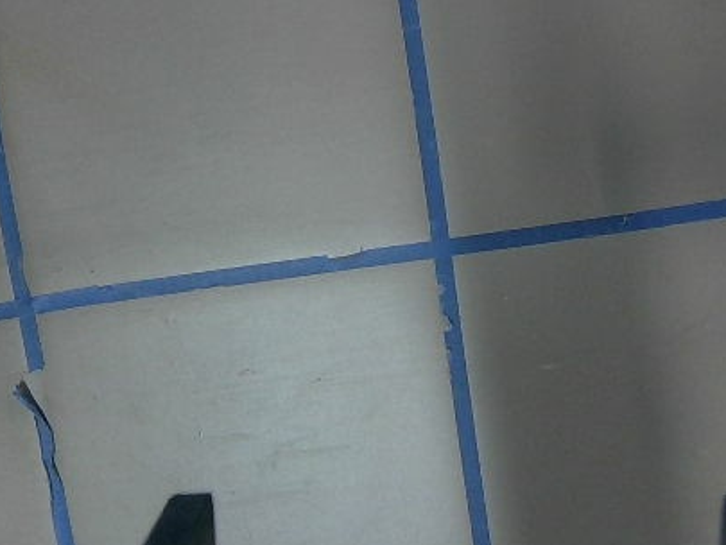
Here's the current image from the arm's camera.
Find the distance between the point at [719, 95] and the camera.
[a] 42.8 cm
[b] 91.7 cm
Answer:
a
how far is it the point at [434, 379] to the point at [112, 434]
[a] 4.2 cm
[b] 2.0 cm
[c] 18.6 cm
[d] 8.9 cm
Answer:
c
What distance is there between the point at [719, 95] and the point at [88, 526]?
[a] 42.7 cm
[b] 25.9 cm
[c] 15.8 cm
Answer:
a
Along the viewing direction, how far away is the point at [45, 51]?
[a] 21.3 cm
[b] 208.6 cm
[c] 97.5 cm
[d] 45.6 cm
Answer:
d
Please estimate how far the point at [45, 51] lies from the point at [345, 224].
[a] 28.2 cm
[b] 42.0 cm
[c] 18.9 cm
[d] 12.7 cm
Answer:
c
Give me the range from the camera to the point at [501, 526].
[a] 47.5 cm
[b] 23.0 cm
[c] 68.4 cm
[d] 33.1 cm
Answer:
a
Looking at this photo, what's the depth of the point at [345, 224]?
[a] 16.1 cm
[b] 9.6 cm
[c] 27.1 cm
[d] 45.7 cm
Answer:
d
